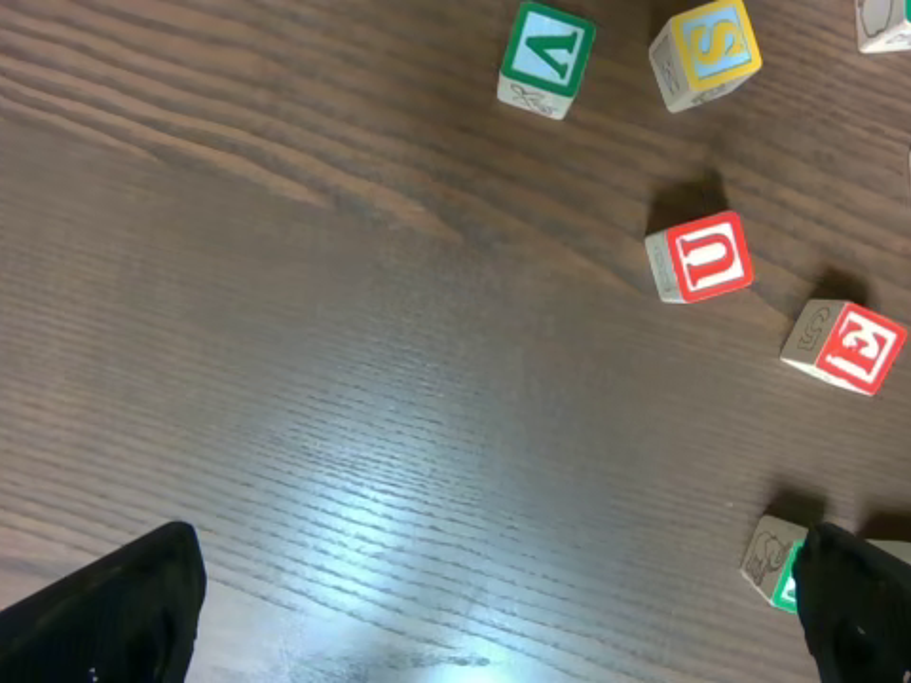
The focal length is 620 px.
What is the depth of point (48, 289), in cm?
26.3
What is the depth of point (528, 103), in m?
0.253
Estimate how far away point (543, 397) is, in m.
0.274
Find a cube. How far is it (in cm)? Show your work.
Position in the image: (541, 73)
Opposite edges: (508, 48), (583, 73)
Size in the image = sqrt((583 - 508)^2 + (73 - 48)^2) = 79 px
Real size ≈ 3.0 cm
Depth = focal length * real size / size in the image = 620 * 3.0 / 79 = 23.5 cm
